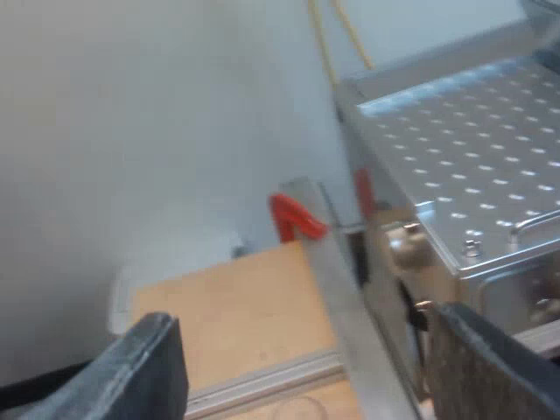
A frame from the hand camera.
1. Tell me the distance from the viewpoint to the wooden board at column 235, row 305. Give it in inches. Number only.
29.7
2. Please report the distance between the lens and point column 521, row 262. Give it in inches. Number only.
17.9
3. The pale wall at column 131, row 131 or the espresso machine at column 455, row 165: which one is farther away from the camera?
pale wall
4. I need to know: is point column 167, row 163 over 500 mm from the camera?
yes
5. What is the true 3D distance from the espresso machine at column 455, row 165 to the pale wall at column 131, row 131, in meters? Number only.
0.462
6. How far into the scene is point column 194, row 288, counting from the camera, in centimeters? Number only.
80.3
